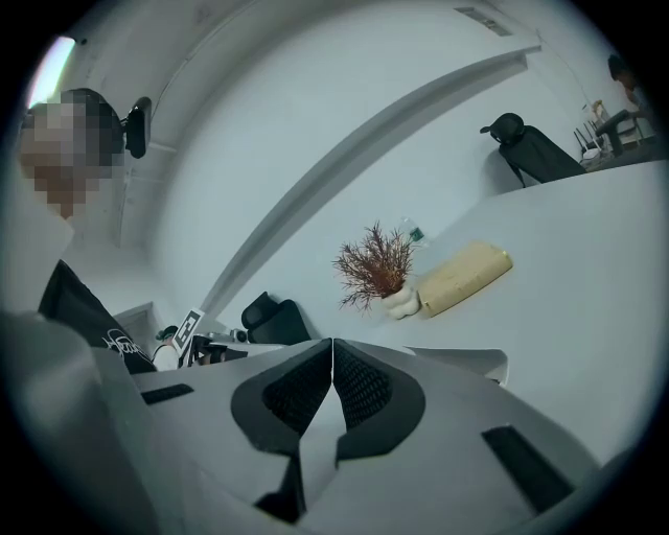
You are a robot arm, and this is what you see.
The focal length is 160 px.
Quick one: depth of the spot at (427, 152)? About 0.734 metres.
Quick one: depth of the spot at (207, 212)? About 1.033 metres.
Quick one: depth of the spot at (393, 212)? About 0.859 metres.
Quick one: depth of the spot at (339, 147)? About 0.745 metres.
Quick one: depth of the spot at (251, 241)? About 1.029 metres.
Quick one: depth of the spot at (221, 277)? About 1.135 metres.
